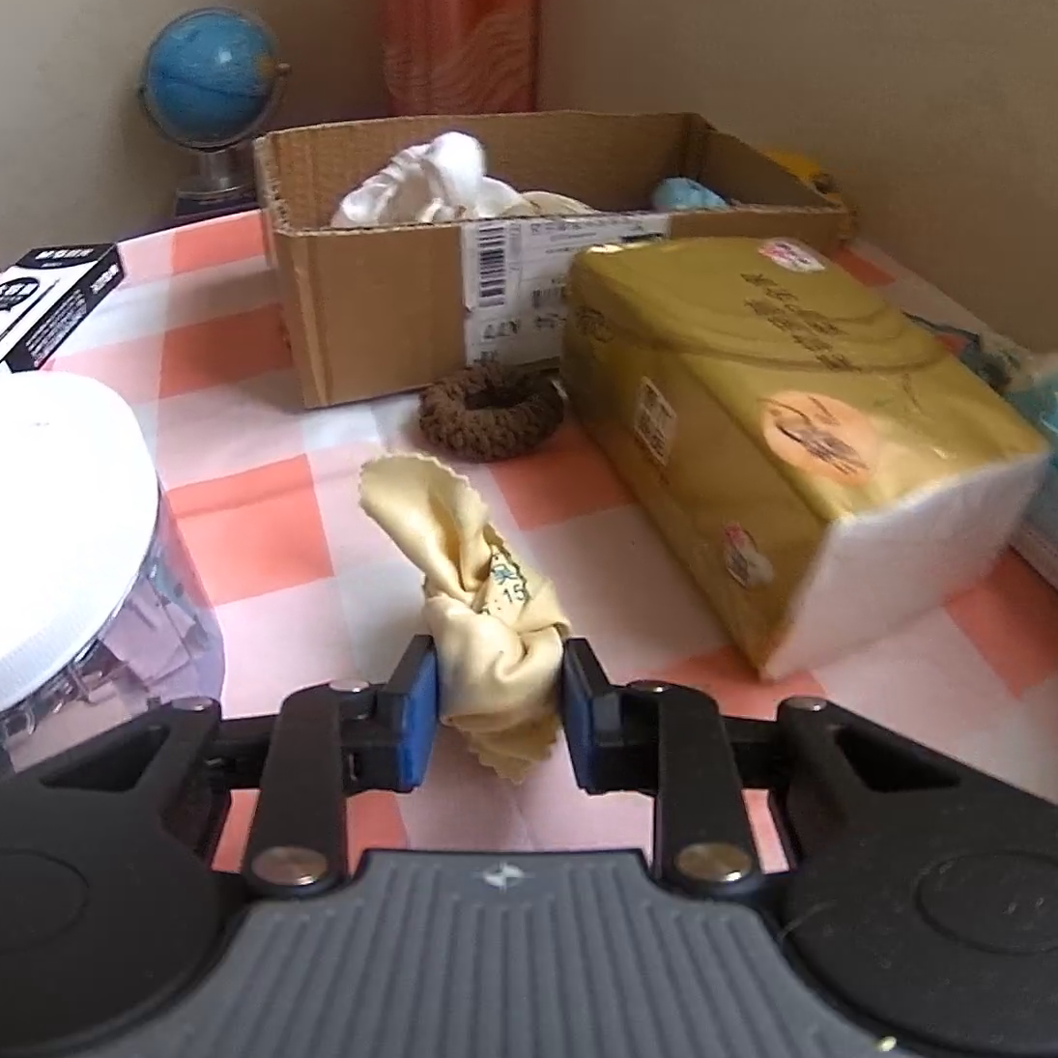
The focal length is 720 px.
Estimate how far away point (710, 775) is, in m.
0.077
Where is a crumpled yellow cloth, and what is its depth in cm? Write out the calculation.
Position in the image: (486, 596)
Edge pixels: (422, 453), (540, 762)
Size in pixels = √((540 - 422)² + (762 - 453)²) = 331 px
Real size ≈ 7.1 cm
Depth = focal length × real size / size in pixels = 720 × 7.1 / 331 = 15.4 cm
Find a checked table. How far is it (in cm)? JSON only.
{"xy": [259, 544], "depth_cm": 20.9}
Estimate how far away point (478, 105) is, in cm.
78.0
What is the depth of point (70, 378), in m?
0.155
